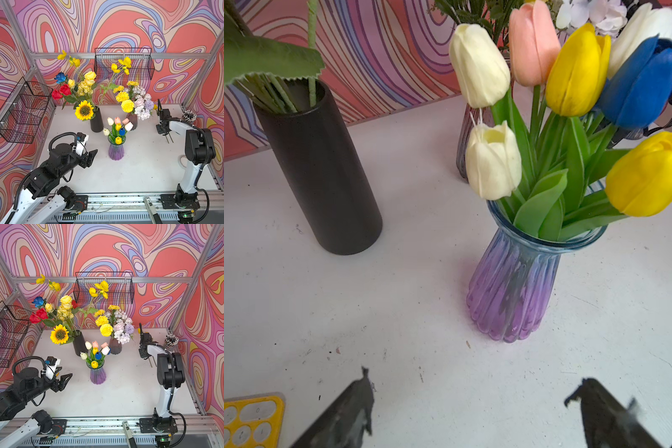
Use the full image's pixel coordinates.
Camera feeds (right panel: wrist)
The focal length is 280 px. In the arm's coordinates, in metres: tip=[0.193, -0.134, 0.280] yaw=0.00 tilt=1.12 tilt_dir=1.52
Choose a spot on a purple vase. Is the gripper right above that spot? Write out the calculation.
Purple vase: pixel (512, 290)
Where the gripper would land: (448, 444)
Offset right in the picture ≈ 0.056 m
Offset up in the picture ≈ 0.116 m
Picture right, in the arm's axes = (cos(yaw), sin(yaw)) = (cos(0.00), sin(0.00)) = (1.000, 0.000)
Picture up, in the arm's axes = (-sin(yaw), cos(yaw)) = (0.000, 1.000)
Move = offset right × picture right + offset up × picture up = 0.056 × (1.000, 0.000) + 0.116 × (0.000, 1.000) = (0.056, 0.116) m
Target = tip + move = (0.193, -0.134) + (0.056, 0.116) = (0.249, -0.018) m
Length of the move = √(0.056² + 0.116²) = 0.129 m
Lined up (within 0.02 m)? 0.129 ≥ 0.02, so no
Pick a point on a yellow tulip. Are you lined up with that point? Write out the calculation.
Yellow tulip: pixel (648, 174)
Where the gripper would land: (448, 444)
Offset right in the picture ≈ 0.086 m
Offset up in the picture ≈ 0.090 m
Picture right, in the arm's axes = (cos(yaw), sin(yaw)) = (cos(0.00), sin(0.00)) = (1.000, 0.000)
Picture up, in the arm's axes = (-sin(yaw), cos(yaw)) = (0.000, 1.000)
Move = offset right × picture right + offset up × picture up = 0.086 × (1.000, 0.000) + 0.090 × (0.000, 1.000) = (0.086, 0.090) m
Target = tip + move = (0.193, -0.134) + (0.086, 0.090) = (0.279, -0.044) m
Length of the move = √(0.086² + 0.090²) = 0.124 m
Lined up (within 0.02 m)? 0.124 ≥ 0.02, so no
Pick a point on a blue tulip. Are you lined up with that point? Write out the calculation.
Blue tulip: pixel (640, 86)
Where the gripper would land: (448, 444)
Offset right in the picture ≈ 0.084 m
Offset up in the picture ≈ 0.130 m
Picture right, in the arm's axes = (cos(yaw), sin(yaw)) = (cos(0.00), sin(0.00)) = (1.000, 0.000)
Picture up, in the arm's axes = (-sin(yaw), cos(yaw)) = (0.000, 1.000)
Move = offset right × picture right + offset up × picture up = 0.084 × (1.000, 0.000) + 0.130 × (0.000, 1.000) = (0.084, 0.130) m
Target = tip + move = (0.193, -0.134) + (0.084, 0.130) = (0.277, -0.004) m
Length of the move = √(0.084² + 0.130²) = 0.155 m
Lined up (within 0.02 m)? 0.155 ≥ 0.02, so no
